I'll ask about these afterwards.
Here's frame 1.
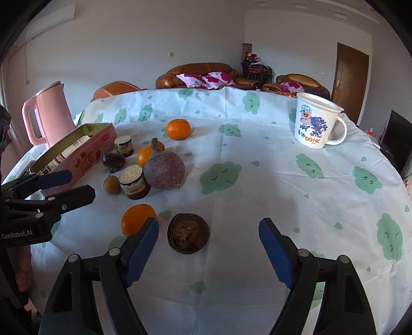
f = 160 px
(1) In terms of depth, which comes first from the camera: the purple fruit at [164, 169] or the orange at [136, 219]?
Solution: orange
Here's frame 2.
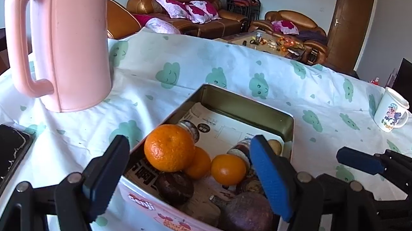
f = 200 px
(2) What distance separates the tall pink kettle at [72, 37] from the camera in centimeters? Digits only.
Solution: 22.4
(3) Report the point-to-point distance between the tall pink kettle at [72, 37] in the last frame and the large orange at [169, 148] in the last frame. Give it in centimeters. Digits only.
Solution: 19.2
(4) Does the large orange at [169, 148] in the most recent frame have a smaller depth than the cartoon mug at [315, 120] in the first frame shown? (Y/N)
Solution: Y.
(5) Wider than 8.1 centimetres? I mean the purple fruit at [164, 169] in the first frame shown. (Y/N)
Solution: N.
